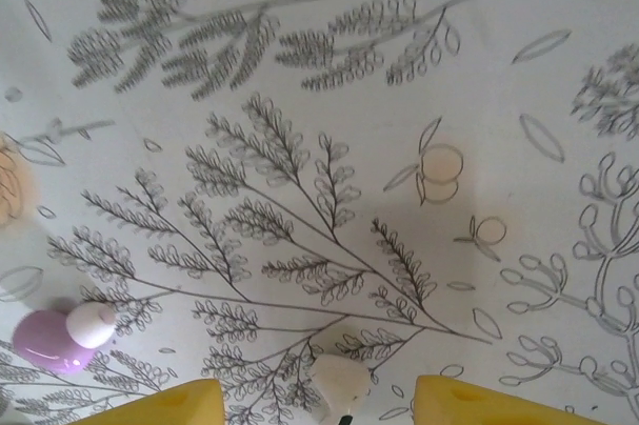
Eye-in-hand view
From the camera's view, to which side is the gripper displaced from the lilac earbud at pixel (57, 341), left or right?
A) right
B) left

A

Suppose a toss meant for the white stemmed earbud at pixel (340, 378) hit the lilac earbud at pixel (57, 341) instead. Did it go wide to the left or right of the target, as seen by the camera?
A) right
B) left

B

